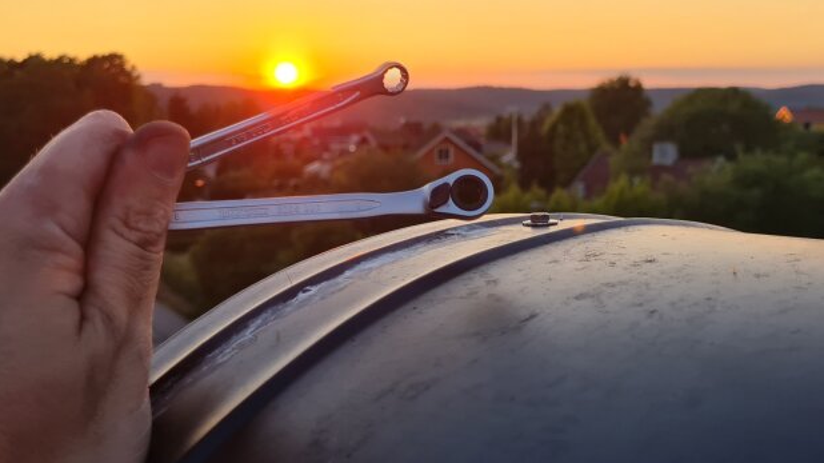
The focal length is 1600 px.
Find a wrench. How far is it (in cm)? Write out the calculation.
Pixel: (332, 207)
Edge pixels: (172, 218), (492, 194)
Size in pixels = sqrt((492 - 172)**2 + (218 - 194)**2) = 321 px
Physical size ~ 10.8 cm
Distance = focal length * physical size / size in pixels = 1600 * 10.8 / 321 = 53.8 cm
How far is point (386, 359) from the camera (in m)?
0.510
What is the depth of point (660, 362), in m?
0.489
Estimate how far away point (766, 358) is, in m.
0.487
